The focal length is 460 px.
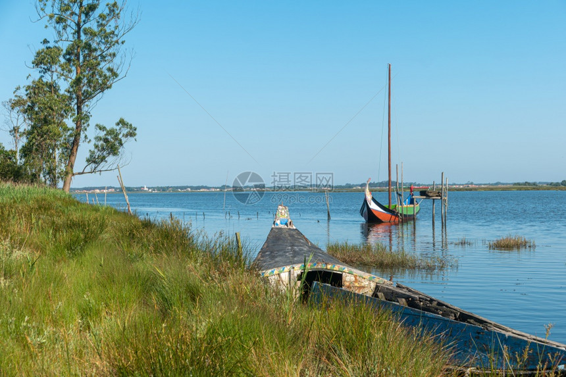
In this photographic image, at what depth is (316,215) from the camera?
55.3 metres

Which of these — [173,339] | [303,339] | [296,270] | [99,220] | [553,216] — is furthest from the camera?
[553,216]

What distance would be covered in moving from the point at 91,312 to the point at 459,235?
27.5 metres

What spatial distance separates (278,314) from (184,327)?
1070 mm

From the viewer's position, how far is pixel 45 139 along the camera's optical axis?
31109mm

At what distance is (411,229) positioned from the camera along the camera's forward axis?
34.5 m

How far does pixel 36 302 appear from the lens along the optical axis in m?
4.54

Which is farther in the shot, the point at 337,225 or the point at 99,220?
the point at 337,225

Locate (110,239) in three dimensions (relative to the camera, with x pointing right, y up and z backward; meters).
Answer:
(-3.65, -1.07, -9.81)

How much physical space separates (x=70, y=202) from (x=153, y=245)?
1294 centimetres

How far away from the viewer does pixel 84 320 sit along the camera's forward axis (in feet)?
14.5

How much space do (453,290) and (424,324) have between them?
23.9 ft

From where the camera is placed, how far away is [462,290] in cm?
1267

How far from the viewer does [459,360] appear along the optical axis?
4984mm

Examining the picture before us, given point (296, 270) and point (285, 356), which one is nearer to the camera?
point (285, 356)

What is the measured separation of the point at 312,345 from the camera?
14.0 ft

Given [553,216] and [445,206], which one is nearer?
[445,206]

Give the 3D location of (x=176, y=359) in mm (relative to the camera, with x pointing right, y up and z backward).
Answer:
(-729, -1173, -3182)

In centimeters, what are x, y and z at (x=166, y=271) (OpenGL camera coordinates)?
(-156, -111, -620)

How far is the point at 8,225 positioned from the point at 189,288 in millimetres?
5434

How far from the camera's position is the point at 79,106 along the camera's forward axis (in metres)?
33.2

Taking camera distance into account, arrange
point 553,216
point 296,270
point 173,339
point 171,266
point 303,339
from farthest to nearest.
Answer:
point 553,216 > point 296,270 > point 171,266 > point 303,339 > point 173,339

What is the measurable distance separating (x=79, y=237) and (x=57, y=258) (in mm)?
1384
